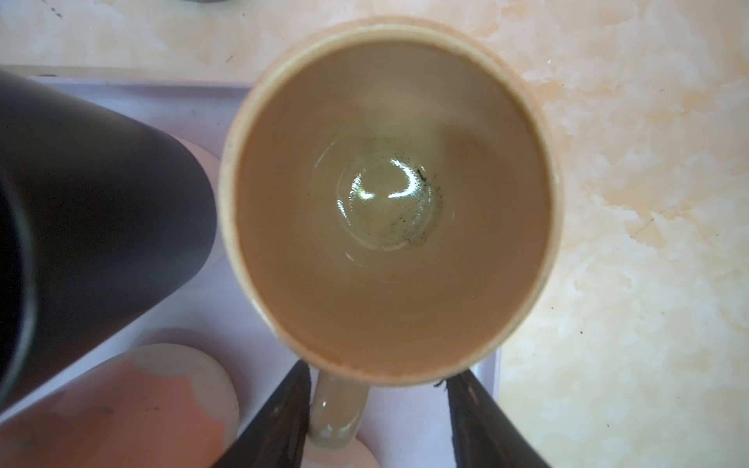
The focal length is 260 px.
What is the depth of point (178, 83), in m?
0.145
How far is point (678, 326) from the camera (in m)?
0.167
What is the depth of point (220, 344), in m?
0.160
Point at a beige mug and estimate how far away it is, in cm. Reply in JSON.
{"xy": [391, 203], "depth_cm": 14.0}
